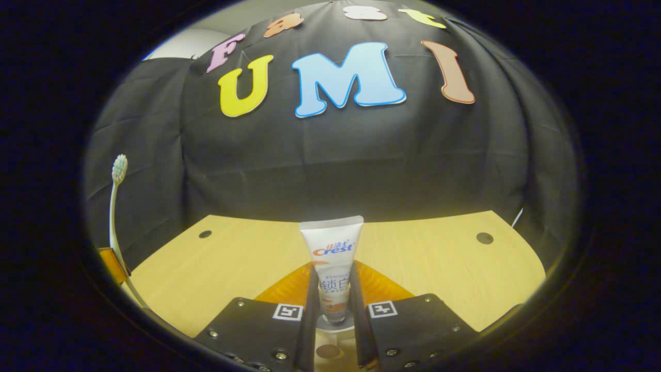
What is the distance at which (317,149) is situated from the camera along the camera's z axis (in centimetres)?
50.4

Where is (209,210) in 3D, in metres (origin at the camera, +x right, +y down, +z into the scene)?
(-0.608, 0.109, 0.664)

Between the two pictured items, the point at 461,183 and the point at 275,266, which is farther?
the point at 461,183

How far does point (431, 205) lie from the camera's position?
46.3cm

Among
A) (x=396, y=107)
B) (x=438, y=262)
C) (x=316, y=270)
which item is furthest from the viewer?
(x=396, y=107)

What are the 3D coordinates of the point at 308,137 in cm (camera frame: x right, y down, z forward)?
(-7.2, -19.1, 50.2)

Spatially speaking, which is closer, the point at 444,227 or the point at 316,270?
the point at 316,270

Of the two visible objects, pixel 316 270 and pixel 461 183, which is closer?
pixel 316 270

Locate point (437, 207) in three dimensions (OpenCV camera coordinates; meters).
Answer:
(0.345, 0.063, 0.461)

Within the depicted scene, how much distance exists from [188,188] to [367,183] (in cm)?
87.8

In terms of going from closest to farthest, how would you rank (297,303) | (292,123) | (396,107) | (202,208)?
(297,303) → (396,107) → (292,123) → (202,208)

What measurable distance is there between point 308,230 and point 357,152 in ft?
1.345

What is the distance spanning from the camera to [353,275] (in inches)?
4.34

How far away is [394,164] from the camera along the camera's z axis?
1.486 ft

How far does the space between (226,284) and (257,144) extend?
0.528 meters

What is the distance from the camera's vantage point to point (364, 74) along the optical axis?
1.262 ft

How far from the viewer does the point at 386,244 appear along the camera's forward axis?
0.342 metres

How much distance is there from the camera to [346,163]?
48.8cm

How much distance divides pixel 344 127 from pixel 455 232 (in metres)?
0.453

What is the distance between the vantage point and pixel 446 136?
1.253ft

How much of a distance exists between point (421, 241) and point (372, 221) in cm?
21.0

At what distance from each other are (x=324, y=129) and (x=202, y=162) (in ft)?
2.067

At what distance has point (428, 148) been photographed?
0.411m
